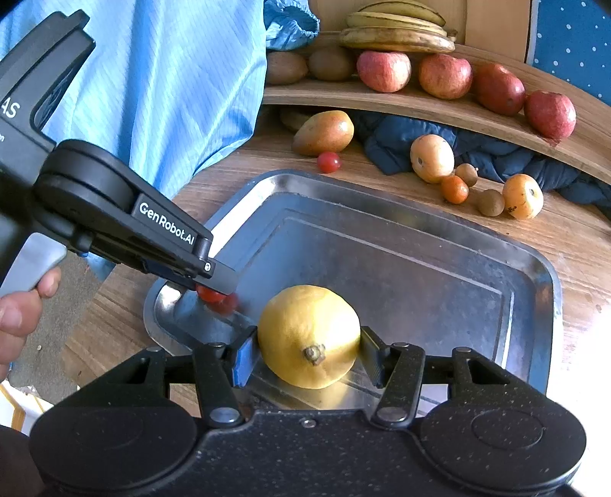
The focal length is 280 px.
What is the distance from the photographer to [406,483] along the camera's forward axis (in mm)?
36

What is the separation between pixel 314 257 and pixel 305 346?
0.118 meters

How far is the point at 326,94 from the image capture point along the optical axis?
0.965 feet

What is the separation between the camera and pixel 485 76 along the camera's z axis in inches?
9.05

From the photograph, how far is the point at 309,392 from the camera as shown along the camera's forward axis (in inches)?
6.41

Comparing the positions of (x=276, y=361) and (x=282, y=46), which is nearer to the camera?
(x=276, y=361)

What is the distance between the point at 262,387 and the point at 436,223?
187mm

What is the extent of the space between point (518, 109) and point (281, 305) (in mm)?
340

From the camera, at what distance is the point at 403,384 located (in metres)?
0.069

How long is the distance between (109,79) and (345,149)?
0.940 ft

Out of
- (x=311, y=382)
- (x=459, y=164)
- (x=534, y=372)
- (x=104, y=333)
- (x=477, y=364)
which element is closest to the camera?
(x=477, y=364)

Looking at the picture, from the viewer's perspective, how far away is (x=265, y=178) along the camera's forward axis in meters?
0.276

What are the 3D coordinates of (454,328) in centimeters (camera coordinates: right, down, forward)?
(10.2, 4.6, 17.8)

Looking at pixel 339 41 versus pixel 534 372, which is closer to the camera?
pixel 534 372

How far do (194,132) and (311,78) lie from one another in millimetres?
180

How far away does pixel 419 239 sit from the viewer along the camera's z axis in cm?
22.9

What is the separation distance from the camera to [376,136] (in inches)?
11.65

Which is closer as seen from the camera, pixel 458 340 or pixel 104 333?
pixel 458 340

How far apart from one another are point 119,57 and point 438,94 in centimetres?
35.3

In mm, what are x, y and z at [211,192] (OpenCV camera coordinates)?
(-109, -80, 299)

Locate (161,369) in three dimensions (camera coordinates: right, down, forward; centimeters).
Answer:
(-4.4, 3.1, 7.2)

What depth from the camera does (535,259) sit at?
0.188 metres

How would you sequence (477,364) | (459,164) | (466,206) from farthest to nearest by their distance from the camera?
(459,164) > (466,206) > (477,364)
